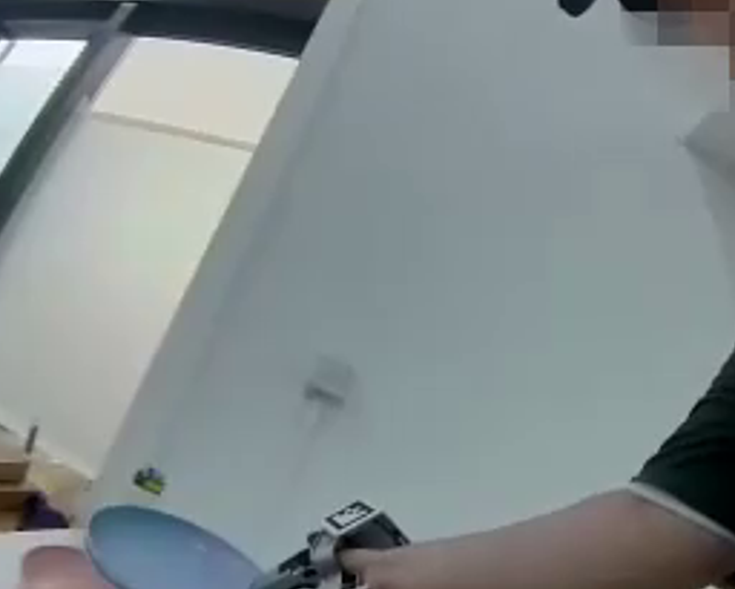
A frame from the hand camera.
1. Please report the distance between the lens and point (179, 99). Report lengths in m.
1.526 metres
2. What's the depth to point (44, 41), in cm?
155.1 centimetres
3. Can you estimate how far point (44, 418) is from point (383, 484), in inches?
39.5 inches
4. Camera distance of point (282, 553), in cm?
76.7 centimetres
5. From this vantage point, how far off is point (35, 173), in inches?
51.1 inches
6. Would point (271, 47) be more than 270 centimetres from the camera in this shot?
no
